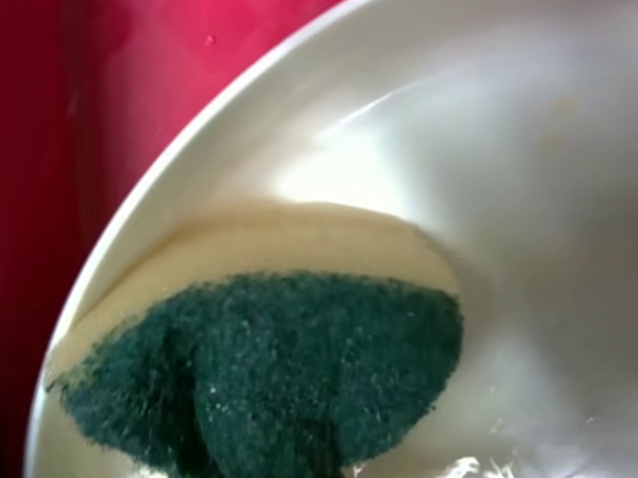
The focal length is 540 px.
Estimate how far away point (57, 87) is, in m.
0.085
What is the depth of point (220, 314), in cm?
7.2
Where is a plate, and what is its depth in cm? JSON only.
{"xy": [575, 126], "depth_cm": 8.3}
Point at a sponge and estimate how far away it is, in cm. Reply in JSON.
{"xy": [255, 365], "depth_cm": 7.2}
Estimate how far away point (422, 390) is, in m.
0.076
